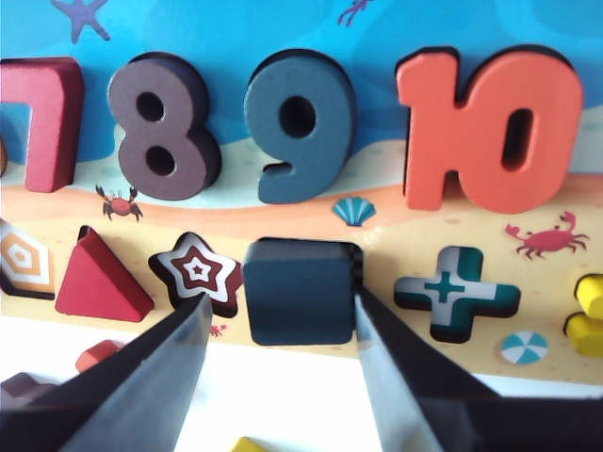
point 482,265 camera range - 0.123 m
viewer distance to point 65,333 - 0.178 m
depth reading for point 11,104 - 0.132 m
farther item, point 452,16 vs point 334,354 - point 334,354
viewer distance to point 539,341 - 0.131 m
camera depth of point 439,243 - 0.123 m
3D distance between point 482,265 and point 539,341 - 0.032 m
